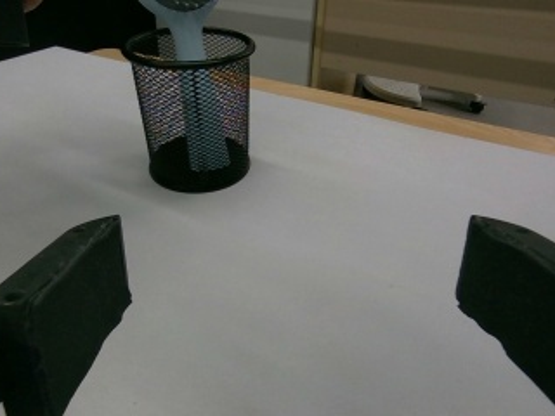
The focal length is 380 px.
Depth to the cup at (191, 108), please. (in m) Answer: I'd estimate 0.24 m.
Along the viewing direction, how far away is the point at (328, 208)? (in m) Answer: 0.27 m, roughly.
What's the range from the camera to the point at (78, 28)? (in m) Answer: Close to 1.03 m.
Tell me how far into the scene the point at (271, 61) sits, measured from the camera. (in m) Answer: Close to 1.54 m.
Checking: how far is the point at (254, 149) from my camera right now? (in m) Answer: 0.34 m from the camera.
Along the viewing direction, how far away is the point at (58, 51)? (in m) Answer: Depth: 0.56 m.
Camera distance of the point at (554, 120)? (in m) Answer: Roughly 1.91 m from the viewpoint.
